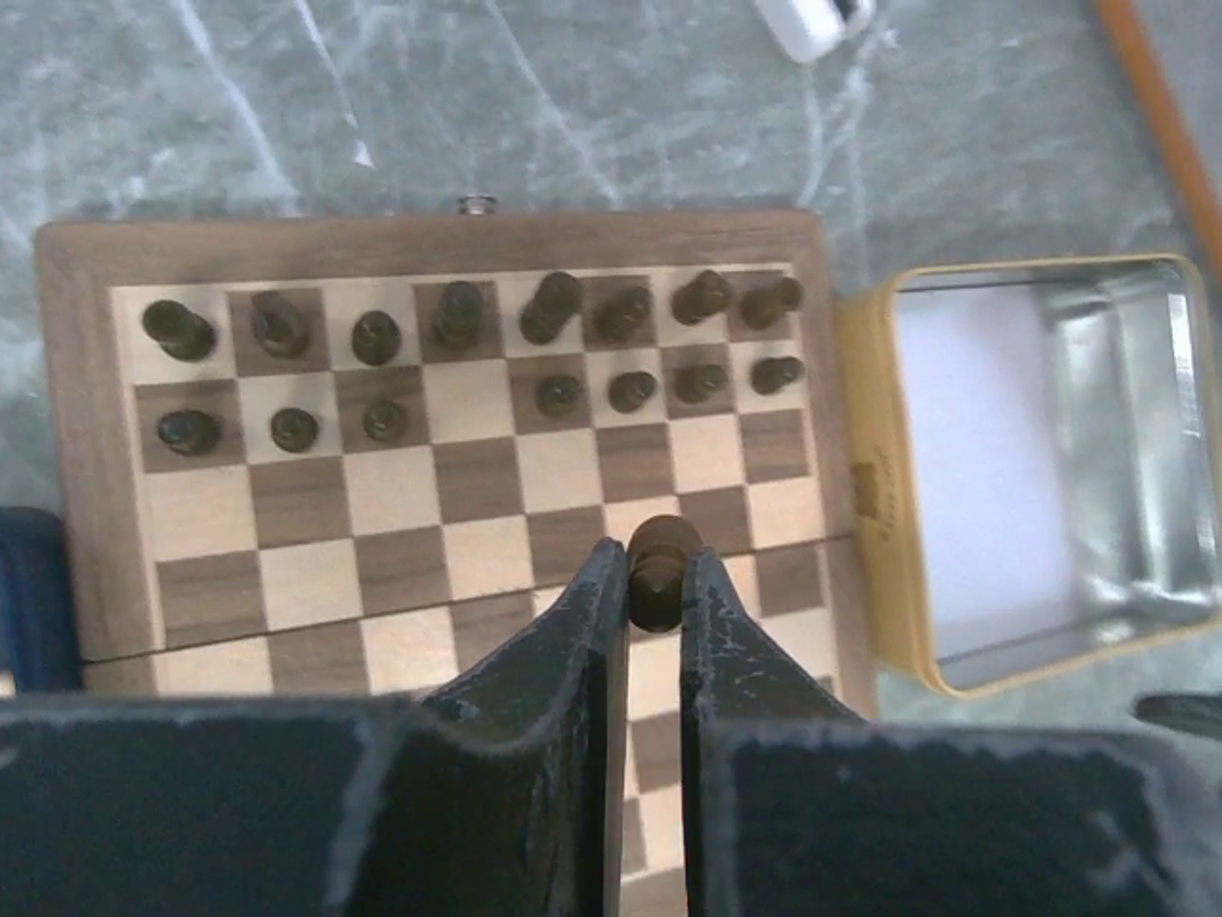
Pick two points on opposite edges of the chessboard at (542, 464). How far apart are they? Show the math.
Actual size ≈ 28.7 cm
Endpoints: (64, 470), (846, 461)
Size in the image = √((846 − 64)² + (470 − 461)²) = 782 px
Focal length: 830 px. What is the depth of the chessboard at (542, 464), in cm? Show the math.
Distance from the camera = focal length × actual size ÷ size in the image = 830 × 28.7 ÷ 782 = 30.5 cm
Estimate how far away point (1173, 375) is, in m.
0.42
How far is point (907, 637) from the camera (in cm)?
35.0
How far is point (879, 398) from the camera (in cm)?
35.1
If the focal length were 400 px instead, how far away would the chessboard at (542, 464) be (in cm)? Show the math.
Distance from the camera = focal length × actual size ÷ size in the image = 400 × 28.7 ÷ 782 = 14.7 cm
